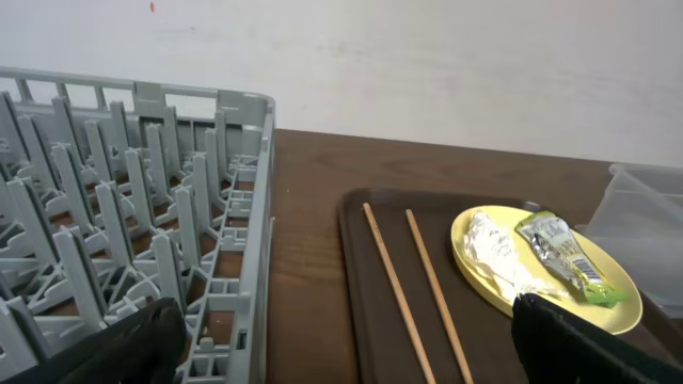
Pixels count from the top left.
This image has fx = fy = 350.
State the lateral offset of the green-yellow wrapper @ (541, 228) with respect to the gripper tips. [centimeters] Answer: right 22.8 centimeters
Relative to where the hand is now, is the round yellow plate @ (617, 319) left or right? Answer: right
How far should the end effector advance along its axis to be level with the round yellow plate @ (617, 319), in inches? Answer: roughly 6.5 inches
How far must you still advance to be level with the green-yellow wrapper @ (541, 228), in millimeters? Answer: roughly 268 millimeters
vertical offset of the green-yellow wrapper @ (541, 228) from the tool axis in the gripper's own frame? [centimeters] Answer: down 14.0 centimeters
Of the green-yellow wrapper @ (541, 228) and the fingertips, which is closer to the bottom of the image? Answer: the fingertips
